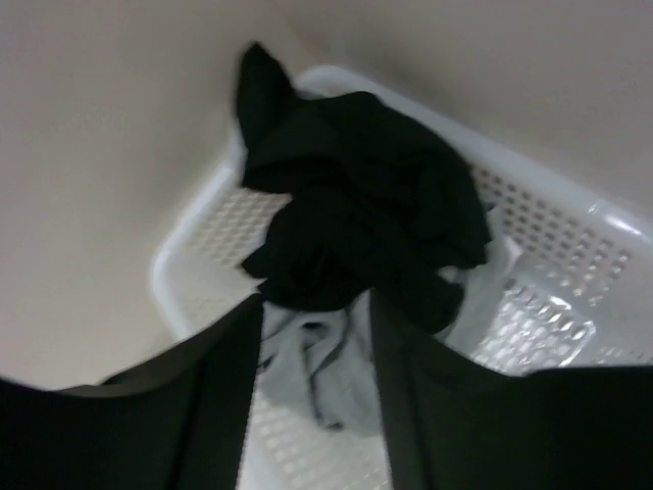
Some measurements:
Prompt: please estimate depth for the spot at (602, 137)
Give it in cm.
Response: About 18.6 cm.

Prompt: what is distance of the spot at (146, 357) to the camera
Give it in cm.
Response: Close to 45.4 cm.

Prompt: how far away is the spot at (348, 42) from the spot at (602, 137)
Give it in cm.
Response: Around 17.6 cm, point to point.

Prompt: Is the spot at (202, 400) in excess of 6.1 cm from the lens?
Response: yes

